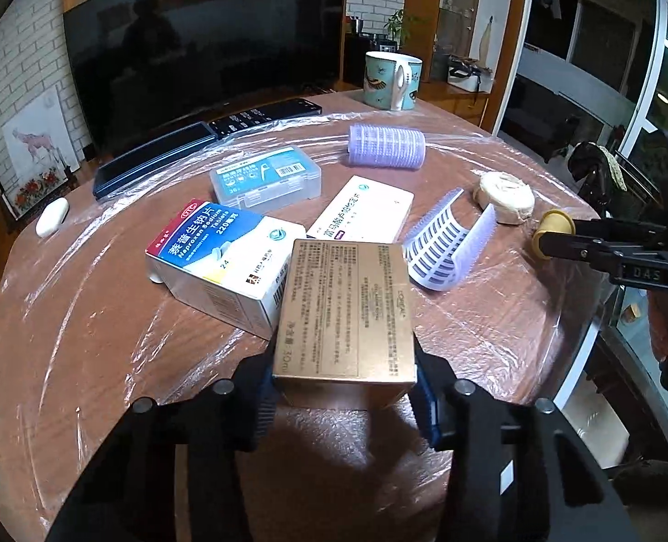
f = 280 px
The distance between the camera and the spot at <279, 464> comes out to 0.107 meters.
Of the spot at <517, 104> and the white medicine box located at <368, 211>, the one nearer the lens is the white medicine box located at <368, 211>.
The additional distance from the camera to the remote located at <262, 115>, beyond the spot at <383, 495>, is 0.219 meters.
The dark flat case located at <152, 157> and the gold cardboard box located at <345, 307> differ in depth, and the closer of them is the gold cardboard box.
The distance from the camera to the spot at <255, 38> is 0.871 meters.
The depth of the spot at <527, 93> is 2.013 meters.
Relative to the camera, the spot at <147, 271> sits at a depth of 0.171 meters.
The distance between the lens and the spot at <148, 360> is 0.133 meters.
